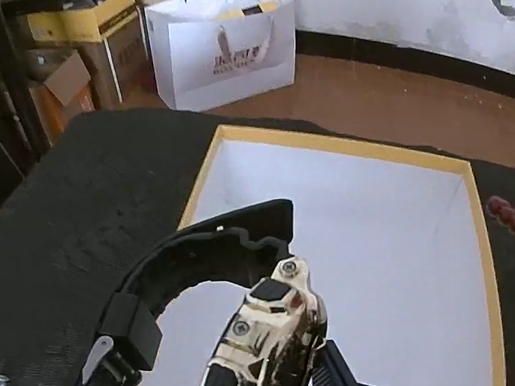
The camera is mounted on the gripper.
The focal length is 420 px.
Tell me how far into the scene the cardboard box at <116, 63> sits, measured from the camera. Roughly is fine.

Approx. 1299 millimeters

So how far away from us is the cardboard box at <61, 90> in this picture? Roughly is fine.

Approx. 1075 millimeters

